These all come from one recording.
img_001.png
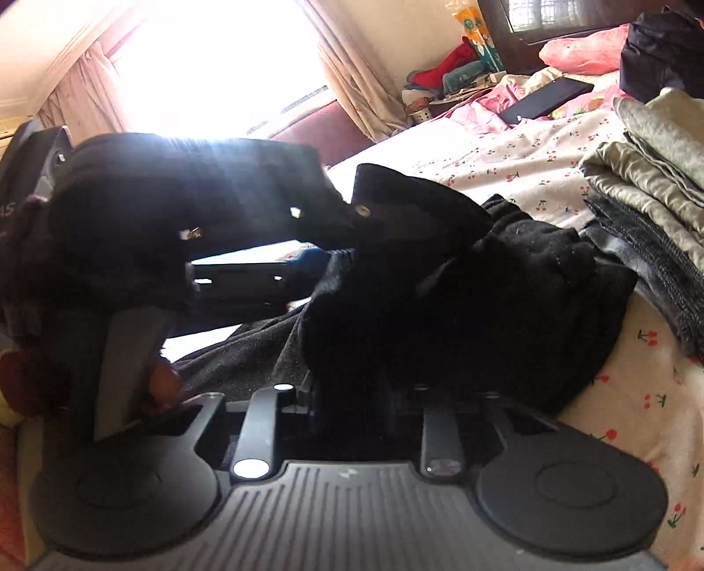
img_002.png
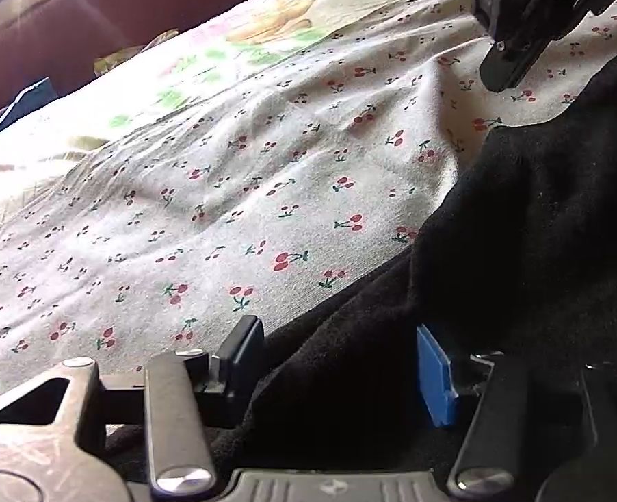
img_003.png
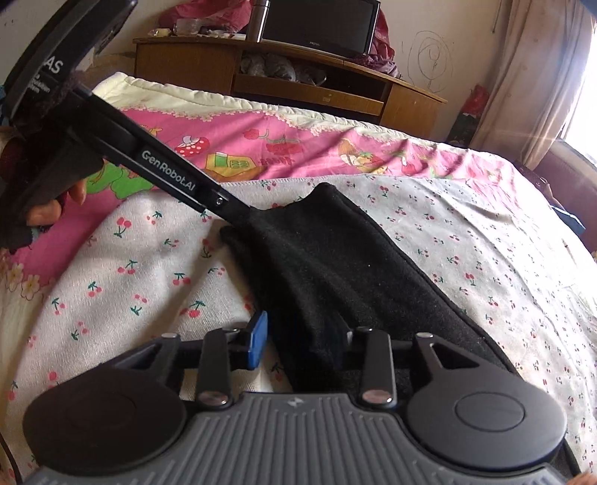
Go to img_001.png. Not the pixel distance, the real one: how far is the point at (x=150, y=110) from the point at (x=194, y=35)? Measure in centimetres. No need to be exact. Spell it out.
sixty-seven centimetres
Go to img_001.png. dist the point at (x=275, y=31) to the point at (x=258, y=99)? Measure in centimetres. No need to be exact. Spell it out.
fifty-three centimetres
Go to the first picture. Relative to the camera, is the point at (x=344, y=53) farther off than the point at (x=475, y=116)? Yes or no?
yes
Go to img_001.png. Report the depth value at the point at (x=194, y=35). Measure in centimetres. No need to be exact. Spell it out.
one hundred sixty-four centimetres
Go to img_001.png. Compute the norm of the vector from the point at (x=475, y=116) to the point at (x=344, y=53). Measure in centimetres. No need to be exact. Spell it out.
one hundred forty-two centimetres
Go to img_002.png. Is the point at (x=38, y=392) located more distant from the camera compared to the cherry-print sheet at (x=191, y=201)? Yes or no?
no
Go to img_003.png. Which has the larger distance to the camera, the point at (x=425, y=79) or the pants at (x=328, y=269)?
the point at (x=425, y=79)
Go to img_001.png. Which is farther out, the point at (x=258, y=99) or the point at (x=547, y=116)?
the point at (x=258, y=99)
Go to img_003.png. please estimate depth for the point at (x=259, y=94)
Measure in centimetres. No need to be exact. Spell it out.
eighty-three centimetres
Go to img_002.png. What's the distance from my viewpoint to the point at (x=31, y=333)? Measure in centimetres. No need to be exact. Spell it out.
twenty-eight centimetres
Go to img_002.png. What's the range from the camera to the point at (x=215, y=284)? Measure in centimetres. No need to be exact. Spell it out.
twenty-five centimetres
